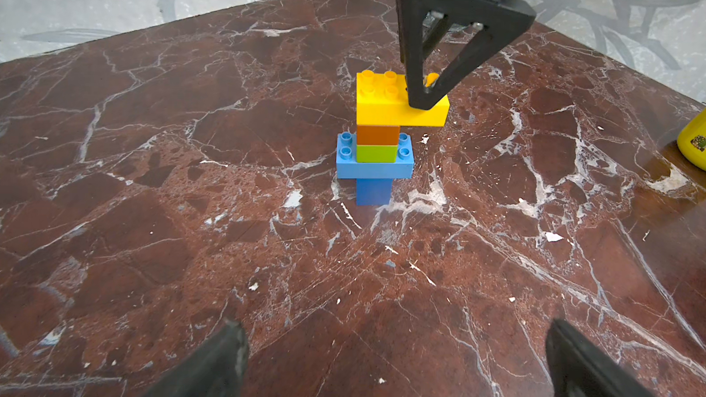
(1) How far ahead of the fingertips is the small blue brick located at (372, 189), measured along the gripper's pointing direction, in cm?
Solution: 17.2 cm
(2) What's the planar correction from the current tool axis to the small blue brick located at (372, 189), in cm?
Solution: 2.2 cm to the left, 5.3 cm down
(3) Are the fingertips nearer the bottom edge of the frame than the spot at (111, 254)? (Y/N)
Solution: Y
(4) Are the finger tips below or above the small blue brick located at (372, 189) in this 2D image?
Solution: below
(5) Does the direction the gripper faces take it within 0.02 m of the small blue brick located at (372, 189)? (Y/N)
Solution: N
